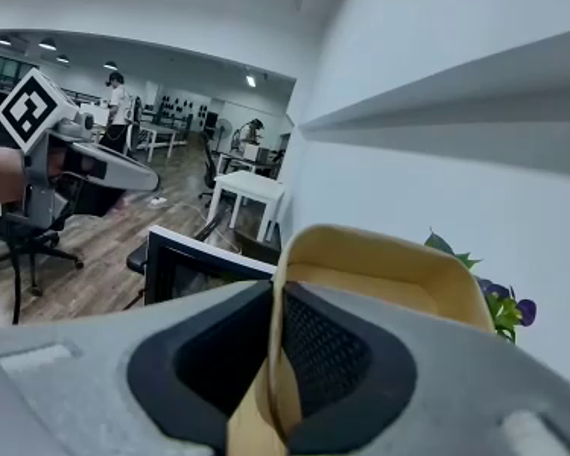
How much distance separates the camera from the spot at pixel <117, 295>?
Approximately 143.6 cm

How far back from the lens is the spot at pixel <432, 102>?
Approximately 55.7 cm

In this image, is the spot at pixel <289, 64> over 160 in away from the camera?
No

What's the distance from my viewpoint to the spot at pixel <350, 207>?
Approximately 112.5 cm

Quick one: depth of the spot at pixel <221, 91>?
Approximately 383.0 cm

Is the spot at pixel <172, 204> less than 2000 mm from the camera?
No

